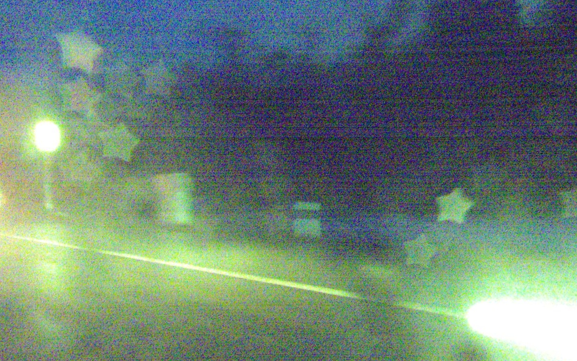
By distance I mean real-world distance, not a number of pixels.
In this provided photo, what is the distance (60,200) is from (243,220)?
21.4 metres

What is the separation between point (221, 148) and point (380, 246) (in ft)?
52.4

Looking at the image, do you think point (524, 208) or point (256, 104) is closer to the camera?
point (524, 208)

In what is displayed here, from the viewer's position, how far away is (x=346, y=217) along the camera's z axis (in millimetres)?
16262

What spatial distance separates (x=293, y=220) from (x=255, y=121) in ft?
33.4

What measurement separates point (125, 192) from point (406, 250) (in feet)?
70.0

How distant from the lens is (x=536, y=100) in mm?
15362

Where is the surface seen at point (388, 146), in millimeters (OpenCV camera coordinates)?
(4036, -1319, 18650)

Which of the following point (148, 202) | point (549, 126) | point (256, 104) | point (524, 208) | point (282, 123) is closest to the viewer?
point (524, 208)

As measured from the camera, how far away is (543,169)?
15.2m

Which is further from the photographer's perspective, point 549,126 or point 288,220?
point 288,220

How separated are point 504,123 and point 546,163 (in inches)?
73.6

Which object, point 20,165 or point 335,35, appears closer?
point 335,35

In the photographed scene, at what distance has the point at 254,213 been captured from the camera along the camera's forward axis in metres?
19.1

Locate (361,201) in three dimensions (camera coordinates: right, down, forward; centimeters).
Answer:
(274, 79, 1739)

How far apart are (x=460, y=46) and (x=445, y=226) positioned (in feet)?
43.9

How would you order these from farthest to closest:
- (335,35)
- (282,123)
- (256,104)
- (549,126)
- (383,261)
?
(256,104)
(282,123)
(383,261)
(549,126)
(335,35)

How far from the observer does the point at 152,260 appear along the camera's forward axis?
17627 millimetres

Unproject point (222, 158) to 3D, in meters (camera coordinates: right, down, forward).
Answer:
(-3.14, -1.01, 22.39)

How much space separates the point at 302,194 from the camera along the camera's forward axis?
19215 millimetres

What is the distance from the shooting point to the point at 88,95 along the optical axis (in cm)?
8004

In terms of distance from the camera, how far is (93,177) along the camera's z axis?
3021 centimetres

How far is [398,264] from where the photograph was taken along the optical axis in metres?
15.6
